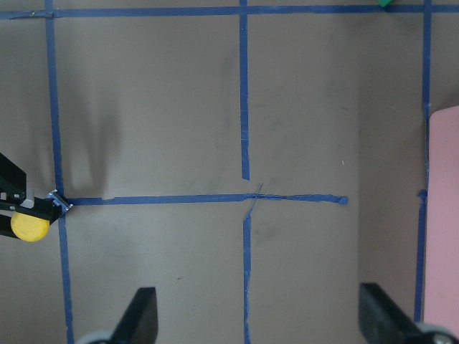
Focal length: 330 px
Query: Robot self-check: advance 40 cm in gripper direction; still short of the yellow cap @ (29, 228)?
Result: No.
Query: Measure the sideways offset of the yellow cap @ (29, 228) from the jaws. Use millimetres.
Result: left by 229
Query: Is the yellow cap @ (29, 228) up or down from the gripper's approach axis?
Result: down
